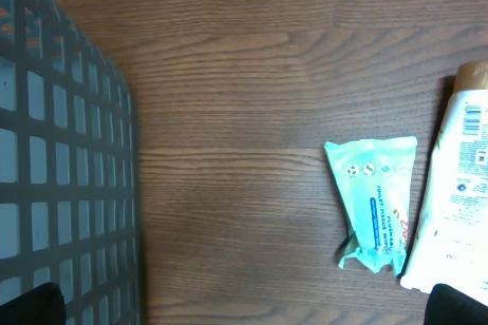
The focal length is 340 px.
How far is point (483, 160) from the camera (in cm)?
29.3
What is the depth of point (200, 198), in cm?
36.8
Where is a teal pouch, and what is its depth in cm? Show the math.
Pixel: (370, 163)
Endpoints: (370, 139), (378, 272)
Span in pixels = √((378 - 370)² + (272 - 139)²) = 133 px
Actual span ≈ 12.3 cm
Depth = focal length × actual span / span in pixels = 340 × 12.3 / 133 = 31.4 cm
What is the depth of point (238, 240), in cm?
36.1
